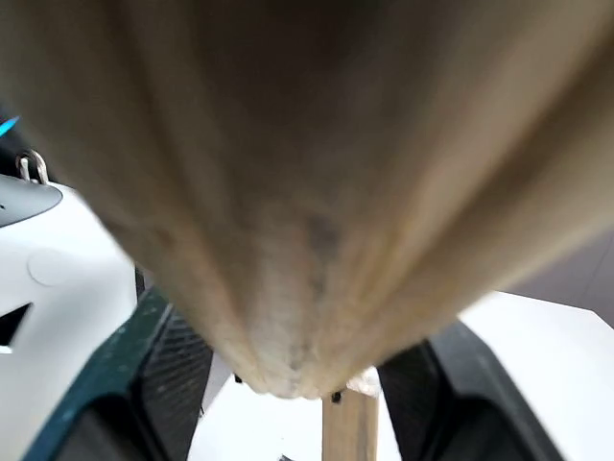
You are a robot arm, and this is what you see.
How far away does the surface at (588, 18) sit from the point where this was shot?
Its depth is about 39 mm.

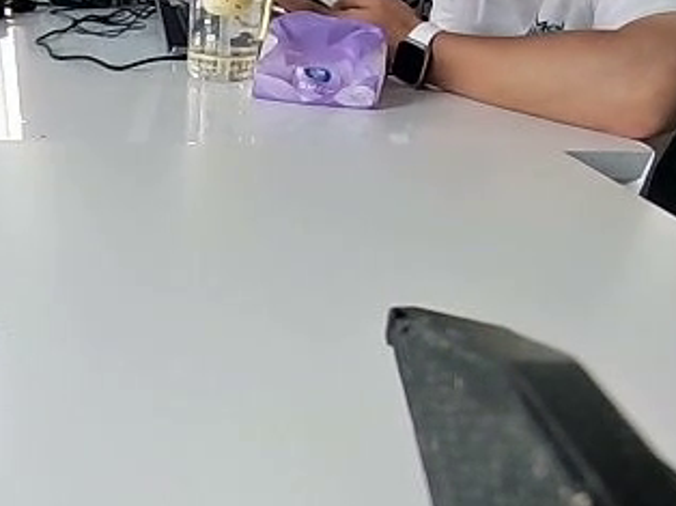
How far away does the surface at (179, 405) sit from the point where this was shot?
Its depth is about 220 mm.

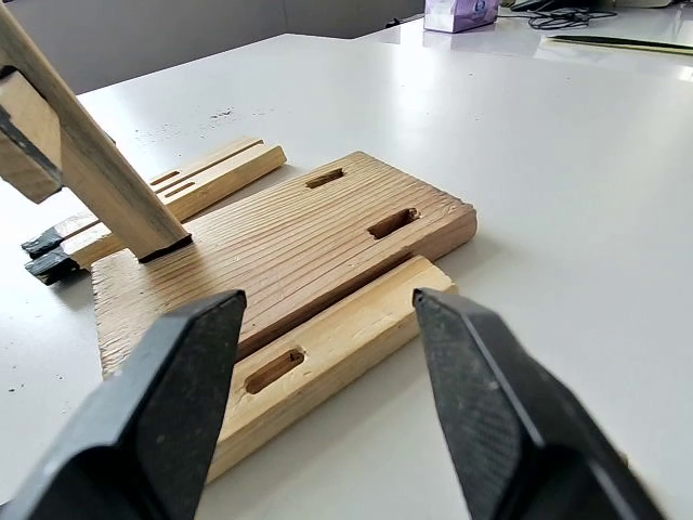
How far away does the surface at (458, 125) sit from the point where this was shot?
Its depth is about 345 mm.

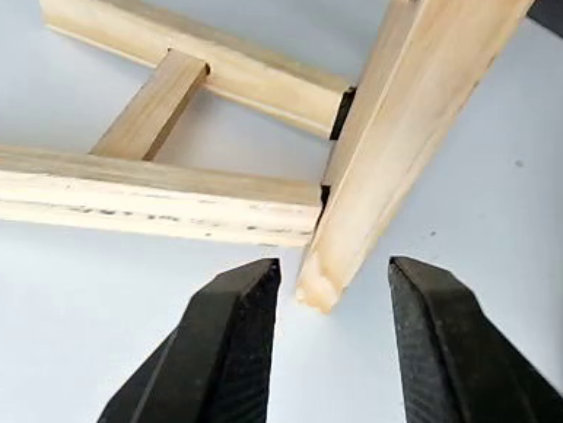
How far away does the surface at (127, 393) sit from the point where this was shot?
Its depth is about 63 mm.

